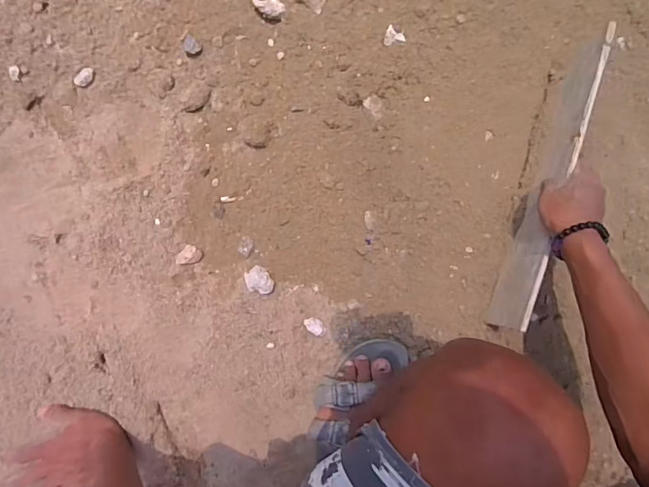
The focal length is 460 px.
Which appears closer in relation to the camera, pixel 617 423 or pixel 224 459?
pixel 617 423

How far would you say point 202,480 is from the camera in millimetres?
629

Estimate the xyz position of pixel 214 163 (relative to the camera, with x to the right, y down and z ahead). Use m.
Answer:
(-0.150, -0.109, 0.628)

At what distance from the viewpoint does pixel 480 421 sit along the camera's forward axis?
0.276 m

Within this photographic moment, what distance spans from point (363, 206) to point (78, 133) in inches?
15.51

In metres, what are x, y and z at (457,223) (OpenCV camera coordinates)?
(0.183, -0.028, 0.631)

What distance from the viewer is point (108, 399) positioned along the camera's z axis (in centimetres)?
60.7

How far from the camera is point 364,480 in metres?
0.320

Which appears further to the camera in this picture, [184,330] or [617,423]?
[184,330]

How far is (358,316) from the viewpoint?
2.083 feet

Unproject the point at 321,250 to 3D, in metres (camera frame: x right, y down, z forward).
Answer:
(-0.004, 0.009, 0.626)

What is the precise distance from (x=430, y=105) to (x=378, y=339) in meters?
0.330

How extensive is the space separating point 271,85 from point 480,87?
0.293 m

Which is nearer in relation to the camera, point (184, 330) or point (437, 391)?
point (437, 391)

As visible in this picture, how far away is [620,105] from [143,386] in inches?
30.28

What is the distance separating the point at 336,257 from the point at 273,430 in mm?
257

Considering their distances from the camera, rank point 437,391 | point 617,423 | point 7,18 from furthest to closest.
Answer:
point 7,18, point 617,423, point 437,391

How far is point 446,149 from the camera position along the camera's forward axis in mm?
636

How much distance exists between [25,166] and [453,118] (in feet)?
1.919

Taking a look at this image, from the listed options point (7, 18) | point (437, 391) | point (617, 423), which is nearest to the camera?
point (437, 391)

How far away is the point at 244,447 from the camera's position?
0.633 meters

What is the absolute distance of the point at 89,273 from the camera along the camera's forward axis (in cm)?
61.2

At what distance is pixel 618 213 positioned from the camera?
0.652 m
